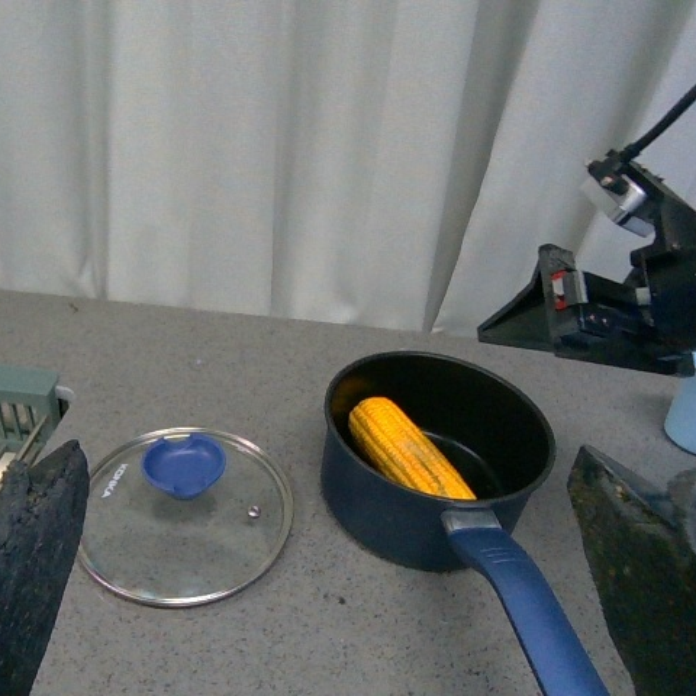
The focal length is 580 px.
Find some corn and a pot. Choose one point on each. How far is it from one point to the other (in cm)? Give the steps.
Corn: at (402, 453), depth ≈ 43.4 cm
Pot: at (482, 421), depth ≈ 49.9 cm
Gap across the image ≈ 8.5 cm
Depth gap = 49.9 − 43.4 = 6.5 cm
Distance = √(gap across the image² + depth gap²) = √(8.5² + 6.5²) = 10.7 cm
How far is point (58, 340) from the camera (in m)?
0.649
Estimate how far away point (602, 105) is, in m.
0.564
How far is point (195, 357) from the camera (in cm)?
63.6
